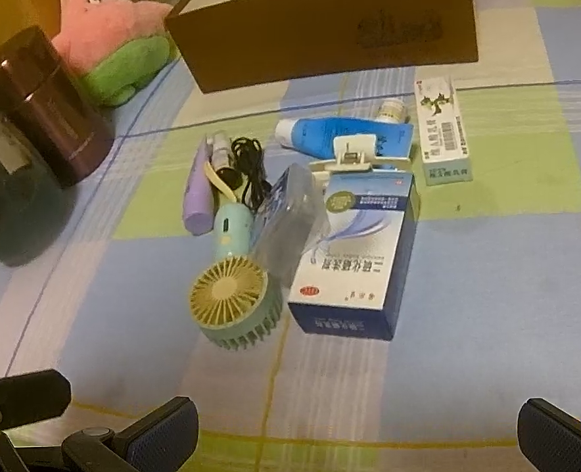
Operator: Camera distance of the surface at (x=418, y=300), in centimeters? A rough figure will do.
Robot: 33 centimeters
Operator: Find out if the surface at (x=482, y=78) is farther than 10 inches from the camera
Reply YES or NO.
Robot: YES
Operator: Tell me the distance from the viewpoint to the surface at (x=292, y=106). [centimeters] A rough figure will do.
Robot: 53 centimeters
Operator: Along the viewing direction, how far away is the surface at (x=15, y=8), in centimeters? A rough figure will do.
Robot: 56 centimeters
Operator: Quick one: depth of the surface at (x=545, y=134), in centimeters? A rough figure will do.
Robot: 39 centimeters
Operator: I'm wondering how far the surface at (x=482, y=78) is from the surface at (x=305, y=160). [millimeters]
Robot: 203 millimeters
